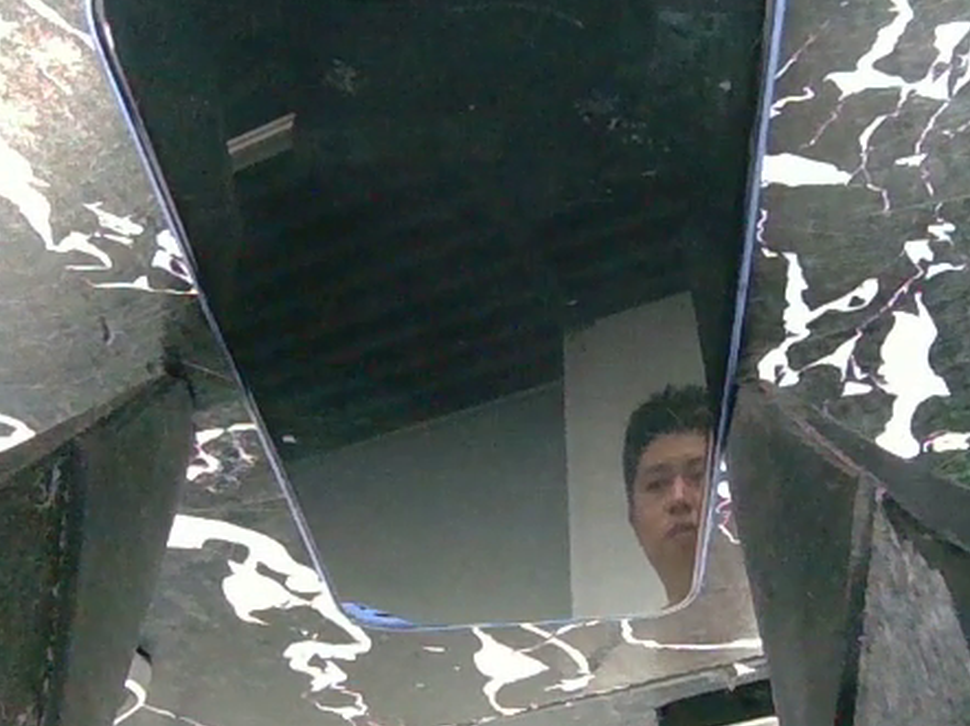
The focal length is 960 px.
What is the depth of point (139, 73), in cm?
10.3
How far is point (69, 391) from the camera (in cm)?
14.9
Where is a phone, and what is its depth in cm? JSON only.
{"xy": [440, 58], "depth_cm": 10.3}
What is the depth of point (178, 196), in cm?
11.5
